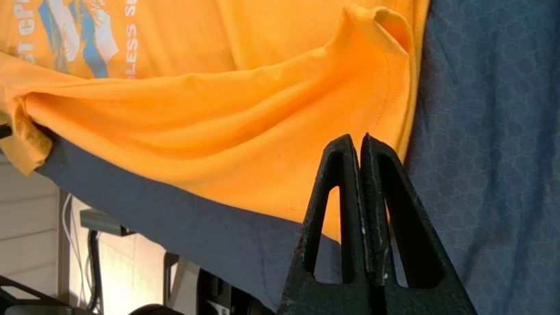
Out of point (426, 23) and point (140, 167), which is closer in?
Going with point (426, 23).

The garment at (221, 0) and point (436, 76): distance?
approx 14.1 centimeters

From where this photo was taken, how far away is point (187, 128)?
29.2 centimeters, roughly.

